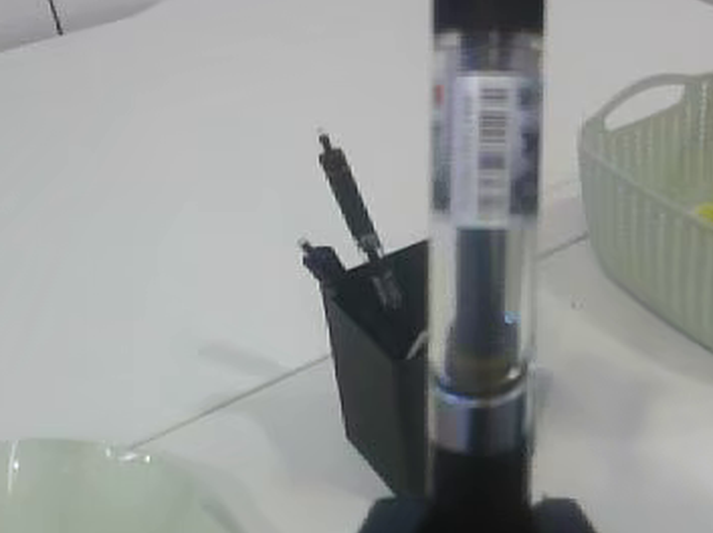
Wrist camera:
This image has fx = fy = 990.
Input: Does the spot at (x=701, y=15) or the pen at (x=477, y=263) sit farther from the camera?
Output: The spot at (x=701, y=15).
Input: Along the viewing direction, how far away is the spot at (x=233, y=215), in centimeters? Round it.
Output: 73 cm.
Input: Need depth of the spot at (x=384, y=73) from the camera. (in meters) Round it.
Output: 0.89 m.
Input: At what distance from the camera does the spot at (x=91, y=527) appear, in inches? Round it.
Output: 18 in.
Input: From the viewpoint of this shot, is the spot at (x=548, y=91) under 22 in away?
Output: No.
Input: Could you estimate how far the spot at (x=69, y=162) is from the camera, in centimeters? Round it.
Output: 82 cm.
